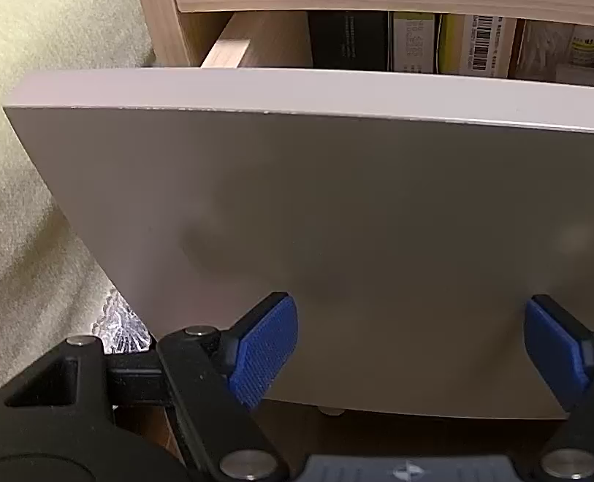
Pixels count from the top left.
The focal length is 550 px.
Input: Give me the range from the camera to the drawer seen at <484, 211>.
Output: 111 mm
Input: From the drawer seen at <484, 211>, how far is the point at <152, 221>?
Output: 85 mm
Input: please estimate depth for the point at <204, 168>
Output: 122 mm
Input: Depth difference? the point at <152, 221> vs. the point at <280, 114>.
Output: 39 mm
